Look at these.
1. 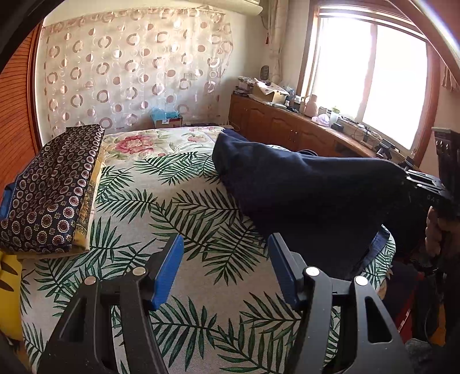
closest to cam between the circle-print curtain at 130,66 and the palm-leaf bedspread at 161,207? The palm-leaf bedspread
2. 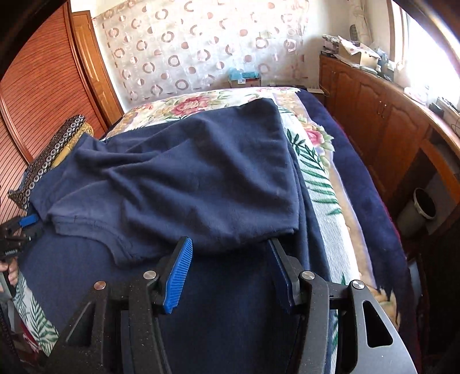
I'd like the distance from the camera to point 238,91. 1.129 m
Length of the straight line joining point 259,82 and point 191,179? 1.710 m
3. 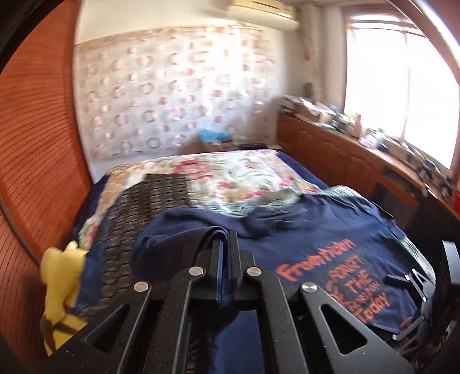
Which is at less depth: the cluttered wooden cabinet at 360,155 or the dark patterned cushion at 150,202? The dark patterned cushion
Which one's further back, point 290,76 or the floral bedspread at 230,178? Point 290,76
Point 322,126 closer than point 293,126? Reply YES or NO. YES
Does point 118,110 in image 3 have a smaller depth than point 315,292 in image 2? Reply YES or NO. NO
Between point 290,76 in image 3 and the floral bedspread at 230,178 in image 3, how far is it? 1.793 m
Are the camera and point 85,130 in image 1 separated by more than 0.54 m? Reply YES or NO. NO
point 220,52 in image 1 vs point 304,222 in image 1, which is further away Point 220,52 in image 1
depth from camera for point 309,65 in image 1 1.417 m
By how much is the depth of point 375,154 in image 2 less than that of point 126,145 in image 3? 0.807 m
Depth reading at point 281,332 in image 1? 0.139 m
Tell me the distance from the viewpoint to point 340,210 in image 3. 0.405 m
